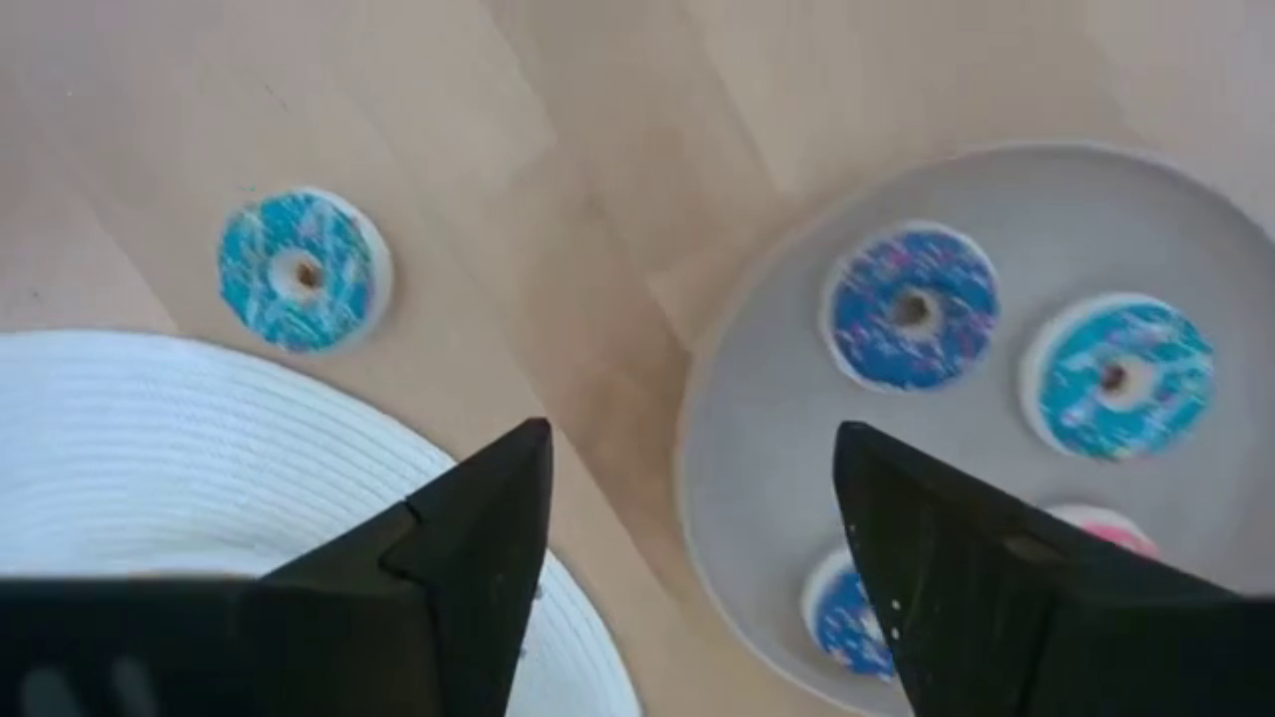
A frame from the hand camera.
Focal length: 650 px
What's the small blue donut at pixel 303,257's width?

About 4.8 cm.

distance camera the small blue donut at pixel 303,257

About 18.6 cm.

